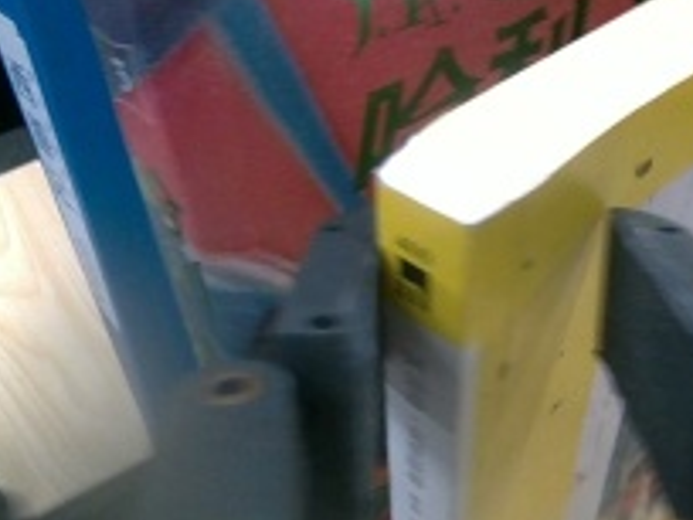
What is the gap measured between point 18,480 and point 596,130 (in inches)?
11.93

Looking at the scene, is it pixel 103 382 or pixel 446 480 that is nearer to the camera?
pixel 446 480

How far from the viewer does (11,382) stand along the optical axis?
0.36 meters

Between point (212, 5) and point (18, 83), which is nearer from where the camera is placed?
point (212, 5)

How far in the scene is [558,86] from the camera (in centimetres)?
9.1

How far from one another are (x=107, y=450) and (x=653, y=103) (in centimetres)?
29.2

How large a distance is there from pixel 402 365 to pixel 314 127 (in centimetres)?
3.9

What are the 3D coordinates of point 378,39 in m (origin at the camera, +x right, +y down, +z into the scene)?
(0.005, -0.034, 0.111)

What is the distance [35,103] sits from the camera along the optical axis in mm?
161

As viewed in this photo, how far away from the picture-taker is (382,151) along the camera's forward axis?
12.4cm

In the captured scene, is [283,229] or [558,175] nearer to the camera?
[558,175]

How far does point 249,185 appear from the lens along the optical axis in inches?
4.38

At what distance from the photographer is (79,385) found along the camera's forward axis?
0.35 m

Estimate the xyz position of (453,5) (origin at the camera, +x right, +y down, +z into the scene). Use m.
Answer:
(0.017, -0.041, 0.116)

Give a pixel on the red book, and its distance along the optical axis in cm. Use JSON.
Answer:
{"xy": [460, 35], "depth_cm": 12.0}

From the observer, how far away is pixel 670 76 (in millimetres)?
90

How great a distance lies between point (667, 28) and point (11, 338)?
0.35 metres

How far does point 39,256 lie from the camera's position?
41.3cm
